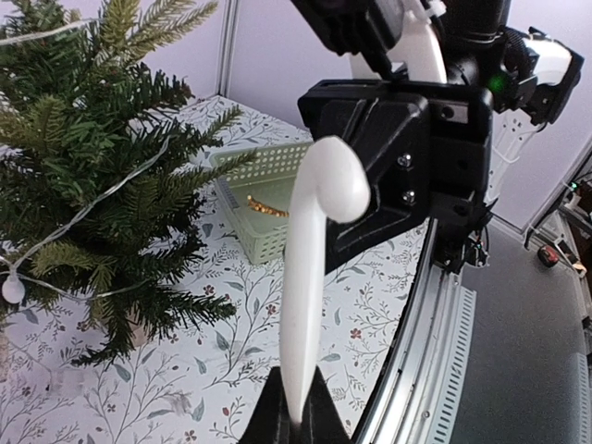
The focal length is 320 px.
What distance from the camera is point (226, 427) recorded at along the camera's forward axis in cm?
31.3

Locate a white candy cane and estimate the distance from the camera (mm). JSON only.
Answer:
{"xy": [305, 287], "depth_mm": 78}

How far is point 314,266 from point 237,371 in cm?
35.2

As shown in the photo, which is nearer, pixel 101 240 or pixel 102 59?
pixel 102 59

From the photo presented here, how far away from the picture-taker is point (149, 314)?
0.219 meters

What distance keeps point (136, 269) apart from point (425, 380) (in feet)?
1.384

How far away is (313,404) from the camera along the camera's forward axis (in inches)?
2.67

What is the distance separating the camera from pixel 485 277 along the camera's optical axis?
22.86 inches

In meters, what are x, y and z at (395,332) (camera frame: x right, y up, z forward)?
(0.163, -0.184, 0.465)

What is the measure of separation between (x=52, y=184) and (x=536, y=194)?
0.936m

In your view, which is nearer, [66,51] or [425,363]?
[66,51]

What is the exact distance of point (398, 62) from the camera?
132mm

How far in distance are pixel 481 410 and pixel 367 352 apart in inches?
8.64

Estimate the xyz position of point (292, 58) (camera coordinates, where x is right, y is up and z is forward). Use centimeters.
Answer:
(-0.2, 44.2, 80.2)

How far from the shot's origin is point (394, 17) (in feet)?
0.321

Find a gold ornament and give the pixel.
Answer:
(264,206)

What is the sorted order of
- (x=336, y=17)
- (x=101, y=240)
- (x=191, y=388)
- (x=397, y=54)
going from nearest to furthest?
(x=336, y=17) → (x=397, y=54) → (x=101, y=240) → (x=191, y=388)

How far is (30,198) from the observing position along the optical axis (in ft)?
0.572

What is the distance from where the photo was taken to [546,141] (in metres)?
0.588
